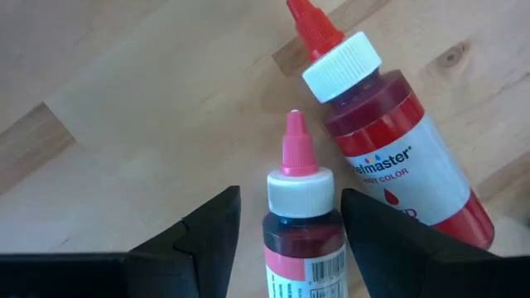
**If a horizontal line swept down the image from its top edge, which would it touch first, the white cap @ x=352, y=60 or the larger red bottle @ x=382, y=128?**
the white cap

**Would turning the camera to the right make the larger red bottle @ x=382, y=128 drift toward the edge of the frame?**
no

**Sweeping upward from the bottom border of the picture, would the dark red bottle @ x=304, y=238 be reached after the white cap @ x=352, y=60?**
no

**Splitting the image down the middle and listing items per half, on which half's list, right or left, does the larger red bottle @ x=382, y=128 appear?**
right

